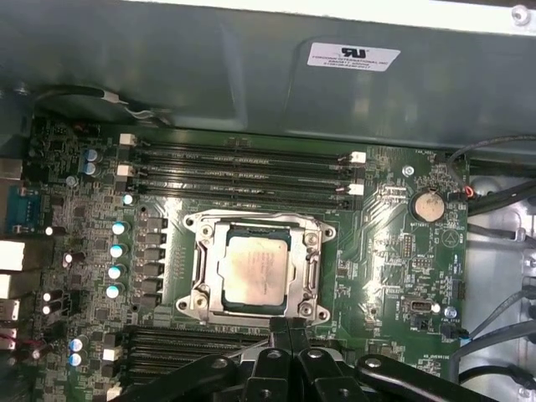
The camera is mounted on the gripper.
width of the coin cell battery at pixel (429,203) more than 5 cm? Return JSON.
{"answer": false}

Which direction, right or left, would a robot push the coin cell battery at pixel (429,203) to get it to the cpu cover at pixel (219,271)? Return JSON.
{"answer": "left"}

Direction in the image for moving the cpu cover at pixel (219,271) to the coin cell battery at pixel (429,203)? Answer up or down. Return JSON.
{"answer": "up"}

